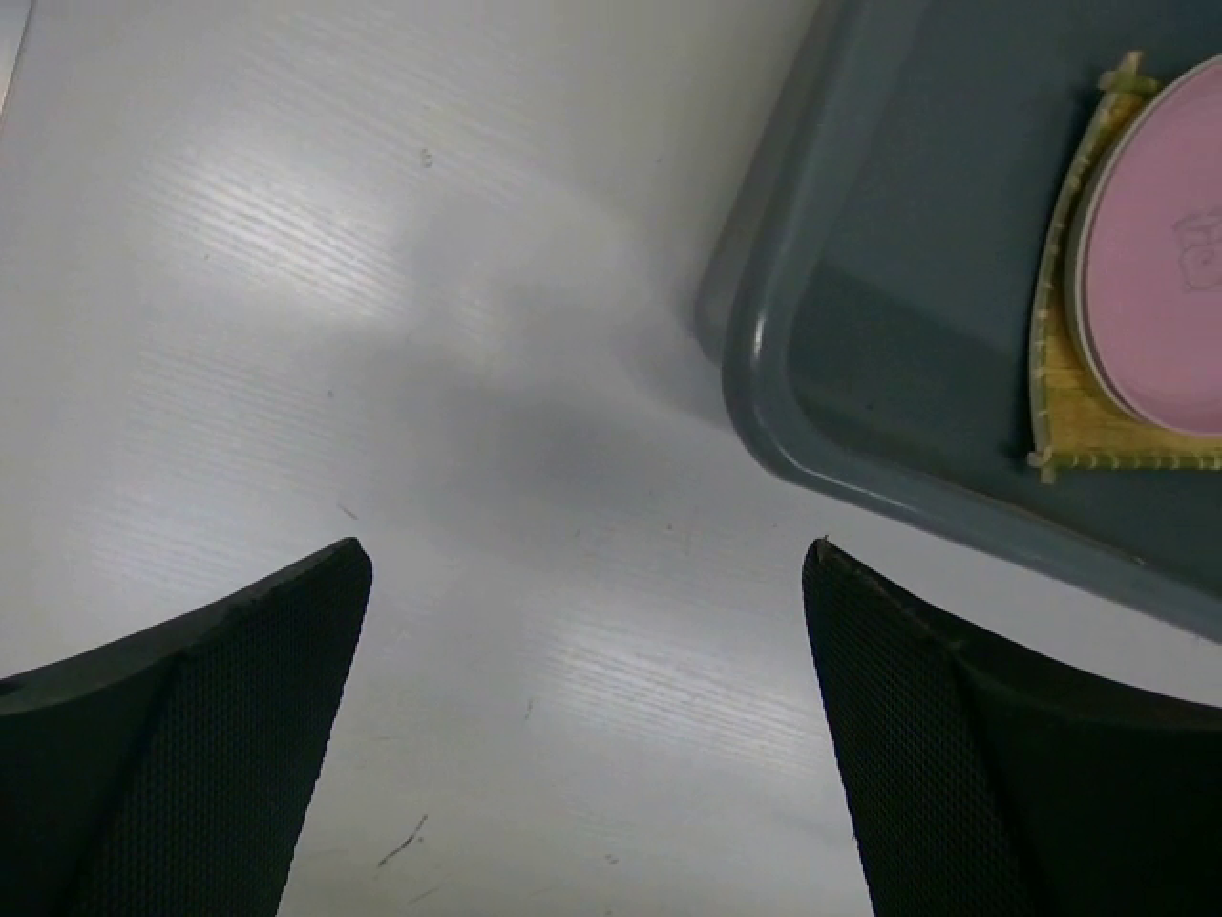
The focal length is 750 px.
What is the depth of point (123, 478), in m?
0.339
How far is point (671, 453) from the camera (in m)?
0.398
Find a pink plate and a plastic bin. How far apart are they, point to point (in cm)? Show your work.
Pink plate: pixel (1148, 258), depth: about 41.3 cm
Plastic bin: pixel (863, 310), depth: about 40.0 cm
Gap across the image: about 16.8 cm
Depth gap = 41.3 - 40.0 = 1.3 cm
Total distance = sqrt(gap across the image^2 + depth gap^2) = sqrt(16.8^2 + 1.3^2) = 16.9 cm
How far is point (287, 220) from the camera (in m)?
0.329
